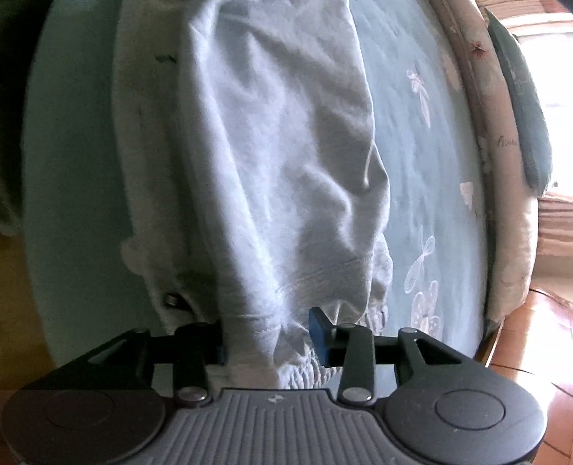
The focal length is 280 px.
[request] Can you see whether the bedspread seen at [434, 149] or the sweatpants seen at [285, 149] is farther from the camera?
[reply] the bedspread
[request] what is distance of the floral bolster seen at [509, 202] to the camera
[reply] 63.7 cm
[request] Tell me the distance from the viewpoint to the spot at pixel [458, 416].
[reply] 4.2 cm
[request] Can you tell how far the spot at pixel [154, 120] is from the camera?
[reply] 10.6 cm
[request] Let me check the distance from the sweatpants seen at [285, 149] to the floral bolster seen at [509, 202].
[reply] 83.0 cm
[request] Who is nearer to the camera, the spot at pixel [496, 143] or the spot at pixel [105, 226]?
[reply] the spot at pixel [105, 226]
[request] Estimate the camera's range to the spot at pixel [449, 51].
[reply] 59.6 cm
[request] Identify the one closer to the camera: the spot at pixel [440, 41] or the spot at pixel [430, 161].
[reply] the spot at pixel [430, 161]
